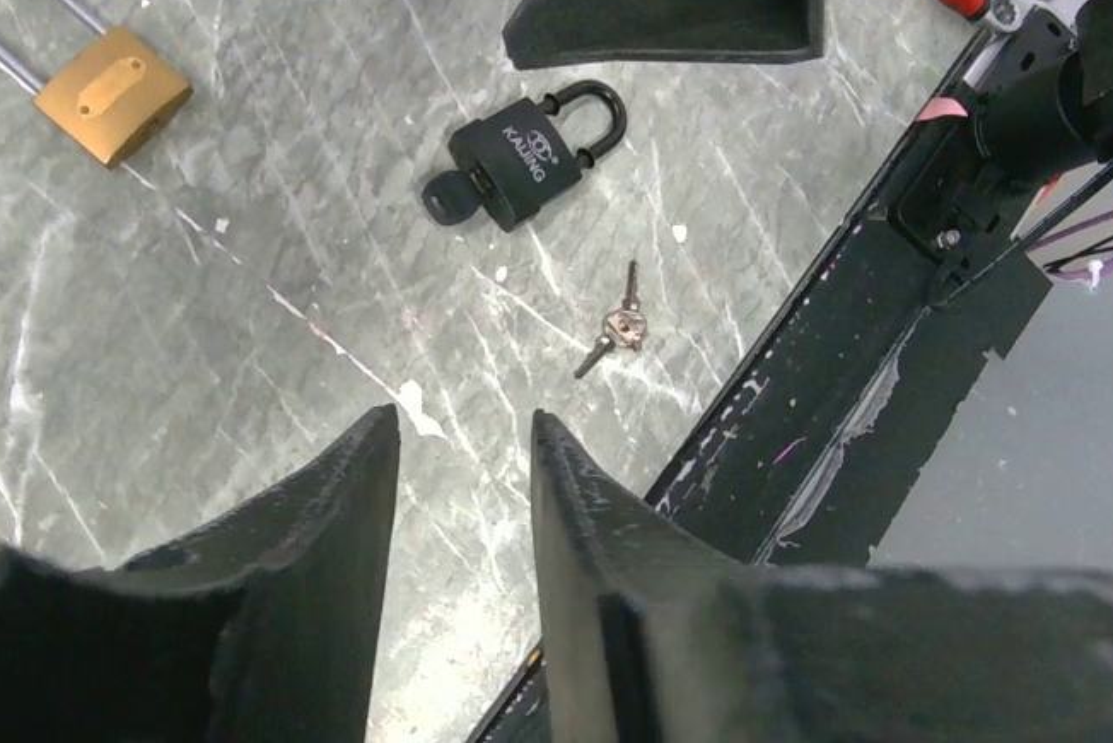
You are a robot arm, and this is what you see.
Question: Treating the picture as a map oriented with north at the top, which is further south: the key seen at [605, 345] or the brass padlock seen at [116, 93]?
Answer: the key

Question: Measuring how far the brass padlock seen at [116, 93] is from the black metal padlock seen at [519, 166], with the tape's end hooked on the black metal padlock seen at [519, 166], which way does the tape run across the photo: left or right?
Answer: left

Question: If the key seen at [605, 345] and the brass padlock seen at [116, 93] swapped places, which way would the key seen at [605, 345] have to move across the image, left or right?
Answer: left

